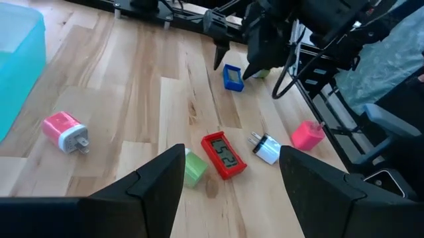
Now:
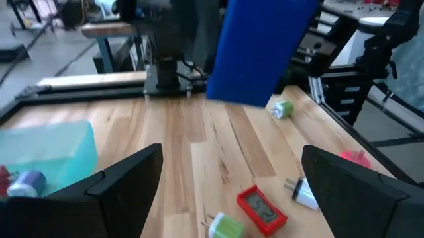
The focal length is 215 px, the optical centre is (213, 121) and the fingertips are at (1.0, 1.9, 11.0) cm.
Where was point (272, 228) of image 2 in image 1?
[231, 172]
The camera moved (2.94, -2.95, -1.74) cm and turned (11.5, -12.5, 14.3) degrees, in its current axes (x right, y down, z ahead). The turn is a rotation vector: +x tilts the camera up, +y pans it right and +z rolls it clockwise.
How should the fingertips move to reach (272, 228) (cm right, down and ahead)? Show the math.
Match in image 1: (231, 172)
Lens distortion: small
With the camera's turn undone = (231, 172) rotated by (-11.5, 12.5, -14.3) degrees = (302, 211)
Disparity in x = 302 − 272 = 30 px
Pixels from centre = 302 − 213 = 89 px
Depth = (focal length × move right − pixels from centre × move ahead) / disparity = (215 × 2.94 − 89 × (-1.74)) / 30 = (632.1 − (-154.86)) / 30 = 786.96 / 30 = 26.2 cm
Right of the camera ≈ 7.3 cm
Down from the camera ≈ 13.2 cm
From the fingertips = (right, down, depth) − fingertips = (7.3, 13.2, 26.2) − (1.0, 1.9, 11.0) = (6.3, 11.3, 15.2) cm
Would closing now pinch that exact spot? no
